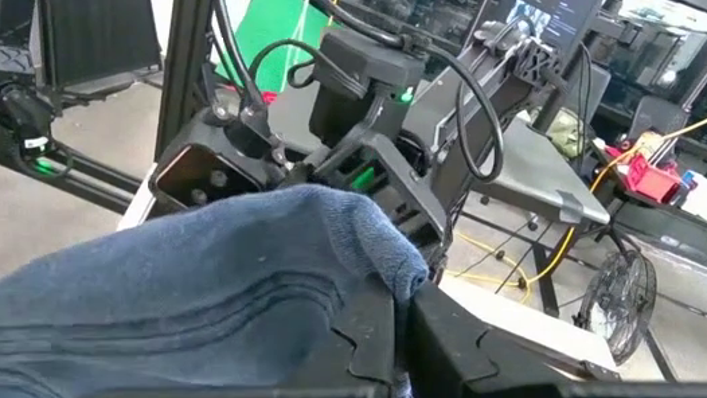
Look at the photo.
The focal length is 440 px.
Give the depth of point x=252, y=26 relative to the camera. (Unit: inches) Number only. 143.8
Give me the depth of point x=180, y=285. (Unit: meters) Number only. 0.127
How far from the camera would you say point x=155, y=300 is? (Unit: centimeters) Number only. 12.8
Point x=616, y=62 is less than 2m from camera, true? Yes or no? No
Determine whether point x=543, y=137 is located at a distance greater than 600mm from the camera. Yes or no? Yes
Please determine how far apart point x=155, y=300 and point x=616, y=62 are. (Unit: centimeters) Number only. 401.8
